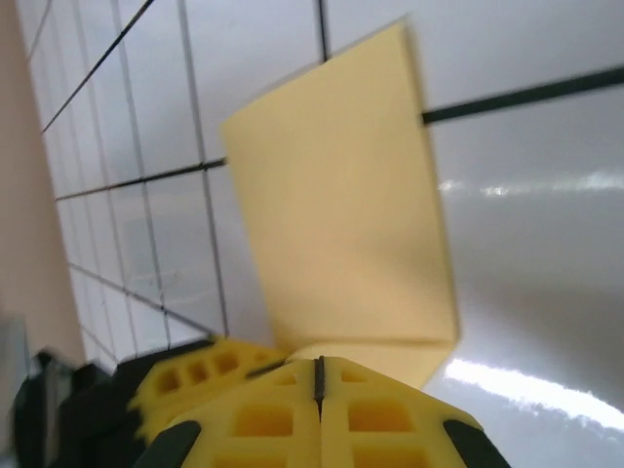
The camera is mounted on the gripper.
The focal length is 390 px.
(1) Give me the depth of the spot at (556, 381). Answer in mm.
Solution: 93 millimeters
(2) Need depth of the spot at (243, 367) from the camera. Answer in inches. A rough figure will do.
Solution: 6 inches
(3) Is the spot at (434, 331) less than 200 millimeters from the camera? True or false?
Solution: true
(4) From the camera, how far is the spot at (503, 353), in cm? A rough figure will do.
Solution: 10 centimeters
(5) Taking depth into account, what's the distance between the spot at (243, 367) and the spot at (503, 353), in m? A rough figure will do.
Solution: 0.10 meters
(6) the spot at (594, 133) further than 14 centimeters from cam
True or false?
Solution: false
